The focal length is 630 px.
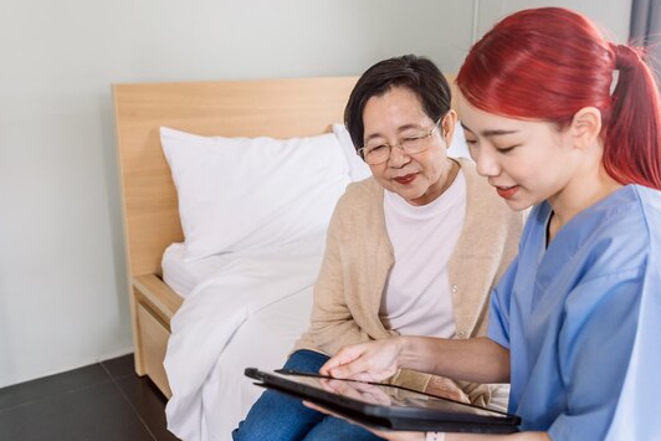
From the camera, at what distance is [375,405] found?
695 millimetres

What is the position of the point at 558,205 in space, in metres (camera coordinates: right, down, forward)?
(0.32, -0.02, 0.87)

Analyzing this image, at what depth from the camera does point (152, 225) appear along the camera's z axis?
7.02 ft

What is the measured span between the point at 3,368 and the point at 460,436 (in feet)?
6.05

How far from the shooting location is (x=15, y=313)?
210cm

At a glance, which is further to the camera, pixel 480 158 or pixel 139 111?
pixel 139 111

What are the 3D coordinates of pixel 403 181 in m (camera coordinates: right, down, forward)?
(0.15, -0.08, 1.25)

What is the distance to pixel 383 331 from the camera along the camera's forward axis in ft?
4.24

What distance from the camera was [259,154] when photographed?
2.16 m

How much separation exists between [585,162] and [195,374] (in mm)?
1107

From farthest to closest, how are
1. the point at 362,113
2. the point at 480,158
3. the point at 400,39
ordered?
the point at 400,39, the point at 362,113, the point at 480,158

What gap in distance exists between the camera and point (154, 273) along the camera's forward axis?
217 cm

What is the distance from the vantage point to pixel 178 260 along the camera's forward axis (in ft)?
6.65

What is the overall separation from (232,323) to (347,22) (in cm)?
152

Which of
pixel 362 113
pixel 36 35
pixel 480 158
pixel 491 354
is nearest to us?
pixel 480 158

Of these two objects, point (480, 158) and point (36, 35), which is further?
point (36, 35)

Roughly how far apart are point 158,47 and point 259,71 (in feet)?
1.30

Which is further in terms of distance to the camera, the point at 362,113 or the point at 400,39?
the point at 400,39

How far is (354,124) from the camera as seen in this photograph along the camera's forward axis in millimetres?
1288

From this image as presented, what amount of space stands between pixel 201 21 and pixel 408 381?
5.19ft

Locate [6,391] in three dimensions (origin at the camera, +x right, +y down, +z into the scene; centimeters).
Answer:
(-108, 57, 209)

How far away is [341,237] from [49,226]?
4.06ft

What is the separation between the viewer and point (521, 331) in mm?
939
